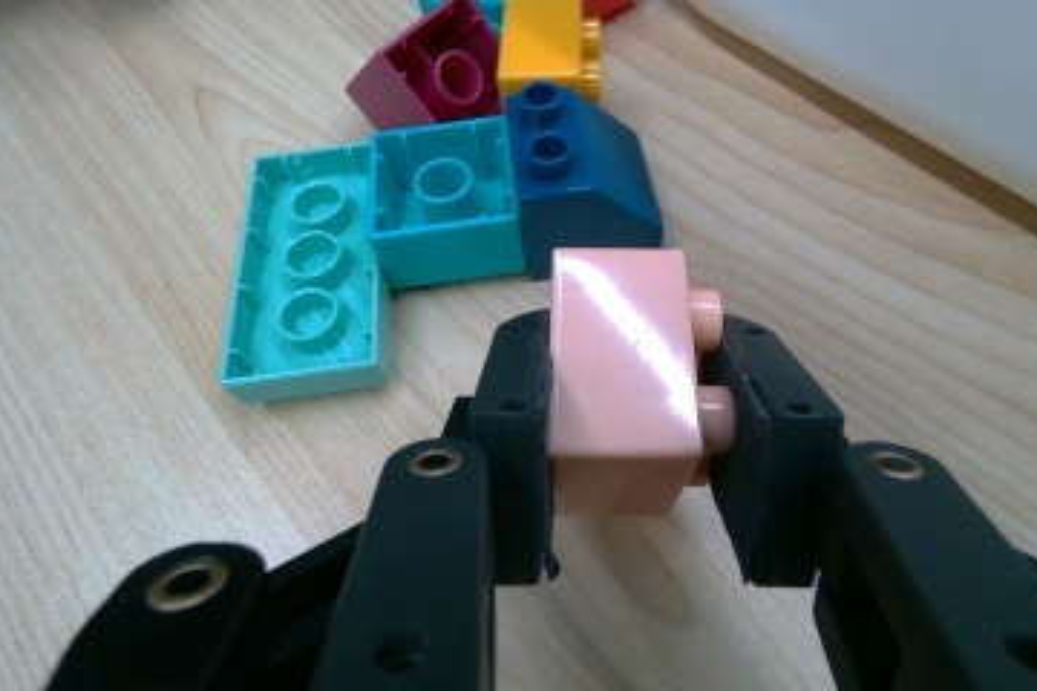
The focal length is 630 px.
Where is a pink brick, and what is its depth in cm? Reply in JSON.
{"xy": [623, 381], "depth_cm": 8.6}
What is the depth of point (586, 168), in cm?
12.8
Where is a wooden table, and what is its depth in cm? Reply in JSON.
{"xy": [110, 433], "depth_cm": 13.4}
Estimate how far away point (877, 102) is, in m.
0.157
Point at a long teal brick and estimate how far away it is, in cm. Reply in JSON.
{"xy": [306, 289], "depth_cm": 13.6}
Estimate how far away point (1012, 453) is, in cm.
12.5
